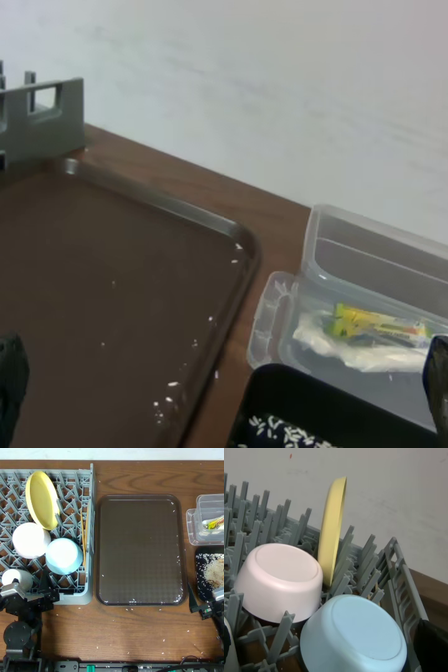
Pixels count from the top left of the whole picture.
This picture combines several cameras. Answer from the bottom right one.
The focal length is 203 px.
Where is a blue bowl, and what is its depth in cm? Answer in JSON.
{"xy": [358, 635], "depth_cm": 19.7}
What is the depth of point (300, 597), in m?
0.230
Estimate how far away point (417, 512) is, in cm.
54.8
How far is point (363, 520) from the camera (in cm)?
58.3
